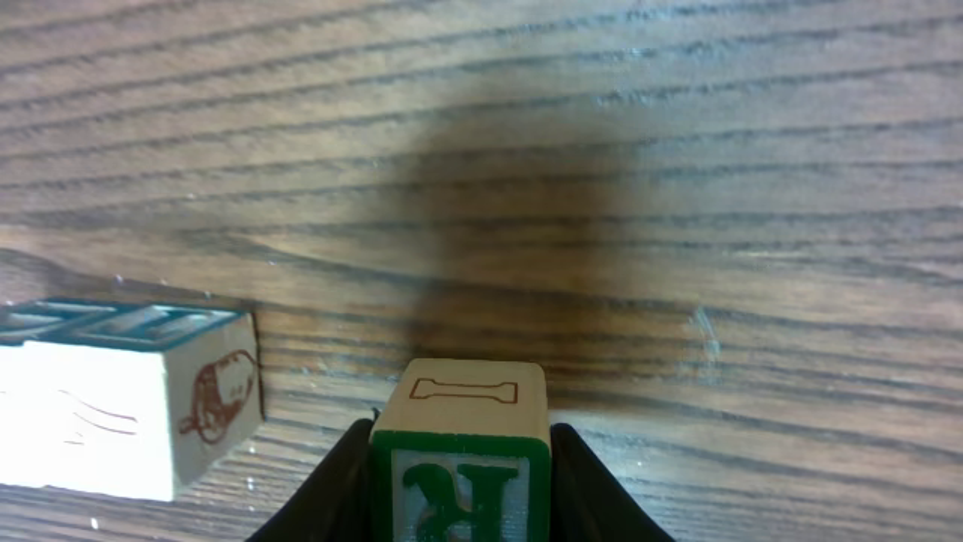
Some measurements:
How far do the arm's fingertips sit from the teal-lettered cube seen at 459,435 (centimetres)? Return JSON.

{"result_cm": 2.0}

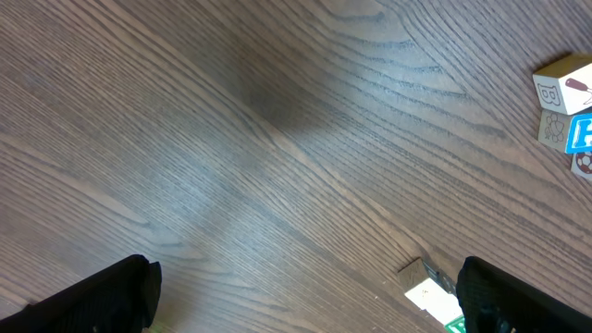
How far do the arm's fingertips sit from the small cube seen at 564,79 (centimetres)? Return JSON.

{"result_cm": 23.6}

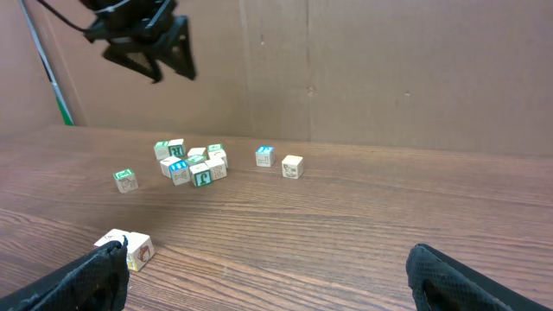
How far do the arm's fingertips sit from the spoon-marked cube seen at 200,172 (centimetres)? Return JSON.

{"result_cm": 42.0}

